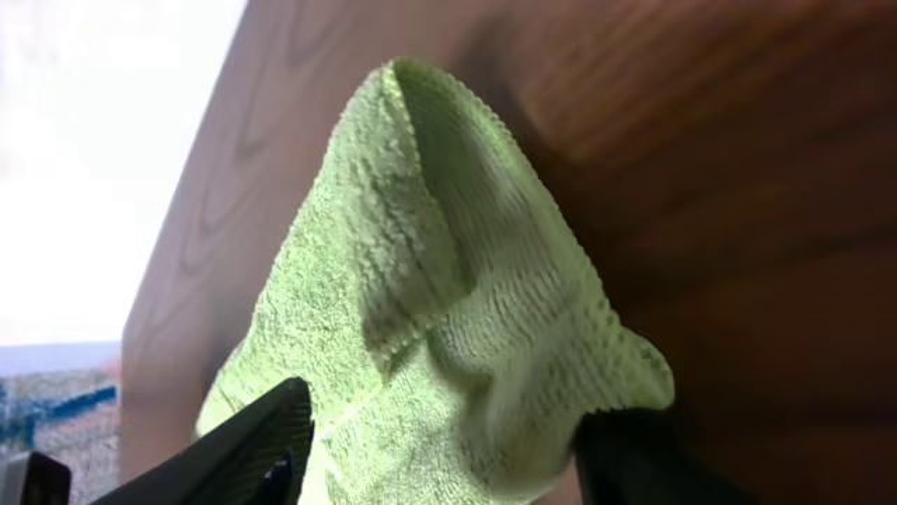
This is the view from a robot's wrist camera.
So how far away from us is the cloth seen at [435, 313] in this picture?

105 millimetres.

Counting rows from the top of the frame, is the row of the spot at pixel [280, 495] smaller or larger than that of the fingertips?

Larger.

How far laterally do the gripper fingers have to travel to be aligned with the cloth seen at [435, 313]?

2 millimetres left.

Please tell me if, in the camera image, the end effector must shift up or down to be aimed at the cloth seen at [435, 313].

Up.

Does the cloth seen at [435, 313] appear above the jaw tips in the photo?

Yes.

